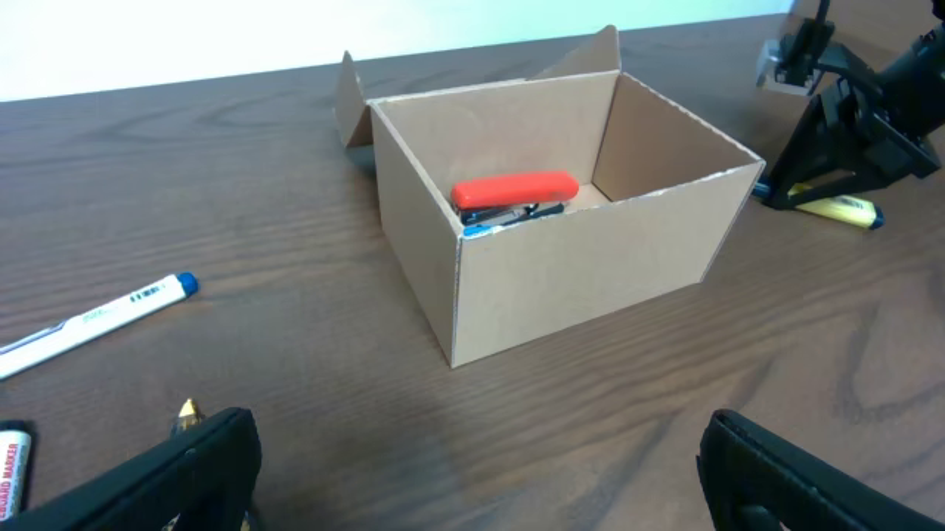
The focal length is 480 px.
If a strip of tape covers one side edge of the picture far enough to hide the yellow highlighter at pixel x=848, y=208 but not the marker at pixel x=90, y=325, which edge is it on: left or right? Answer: right
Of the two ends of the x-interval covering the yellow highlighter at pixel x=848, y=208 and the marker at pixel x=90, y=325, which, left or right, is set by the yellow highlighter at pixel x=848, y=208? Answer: right
